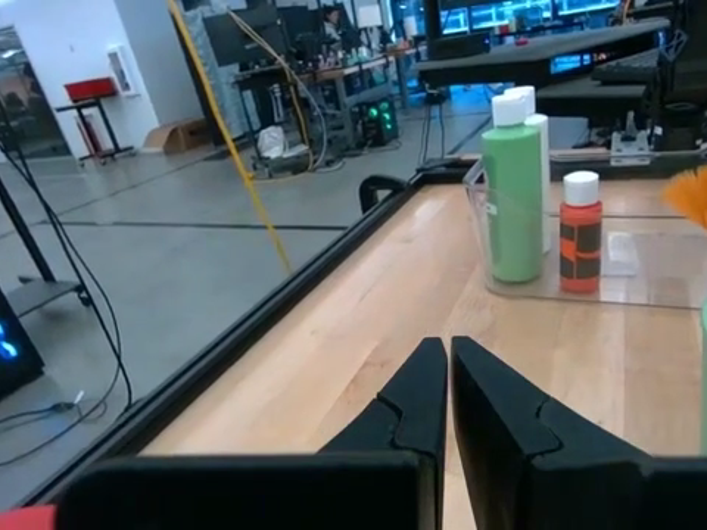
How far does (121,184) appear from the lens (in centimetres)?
556.4

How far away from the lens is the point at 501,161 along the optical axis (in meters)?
0.395

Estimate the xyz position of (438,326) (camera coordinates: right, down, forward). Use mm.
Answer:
(76, 54, 419)

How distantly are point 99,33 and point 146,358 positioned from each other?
509.2cm

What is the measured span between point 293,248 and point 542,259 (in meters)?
2.741

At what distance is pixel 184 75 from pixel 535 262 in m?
6.856

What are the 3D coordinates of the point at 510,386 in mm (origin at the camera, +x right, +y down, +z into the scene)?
(26, 20, 76)

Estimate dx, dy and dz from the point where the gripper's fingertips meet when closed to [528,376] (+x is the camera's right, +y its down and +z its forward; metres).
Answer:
(0.106, 0.060, 0.227)

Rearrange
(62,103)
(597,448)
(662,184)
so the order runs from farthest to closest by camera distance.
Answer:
(62,103) > (662,184) > (597,448)

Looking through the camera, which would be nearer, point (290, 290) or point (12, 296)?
point (290, 290)

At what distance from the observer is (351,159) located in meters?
5.052

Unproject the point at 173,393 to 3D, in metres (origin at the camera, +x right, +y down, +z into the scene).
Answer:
(-0.138, 0.100, 0.380)

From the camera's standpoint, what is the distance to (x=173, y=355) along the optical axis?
219.2cm

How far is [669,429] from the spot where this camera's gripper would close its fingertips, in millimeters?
242

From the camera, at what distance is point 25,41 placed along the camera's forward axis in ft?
18.854

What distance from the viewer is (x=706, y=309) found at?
16.0 cm

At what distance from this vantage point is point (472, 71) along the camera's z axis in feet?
4.126

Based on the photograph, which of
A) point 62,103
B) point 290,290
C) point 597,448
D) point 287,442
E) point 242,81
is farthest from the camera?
point 62,103

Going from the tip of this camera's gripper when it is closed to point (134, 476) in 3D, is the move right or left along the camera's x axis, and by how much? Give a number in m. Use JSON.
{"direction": "left", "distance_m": 0.037}

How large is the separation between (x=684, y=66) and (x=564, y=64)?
654 mm

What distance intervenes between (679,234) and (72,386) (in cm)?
237.1

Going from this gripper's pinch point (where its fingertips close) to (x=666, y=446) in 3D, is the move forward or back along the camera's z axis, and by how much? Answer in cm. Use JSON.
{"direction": "forward", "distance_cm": 14.6}

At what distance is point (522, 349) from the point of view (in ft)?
1.188

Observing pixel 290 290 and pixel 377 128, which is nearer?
pixel 290 290

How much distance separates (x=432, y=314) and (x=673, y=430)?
218mm

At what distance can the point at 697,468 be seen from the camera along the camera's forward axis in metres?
0.032
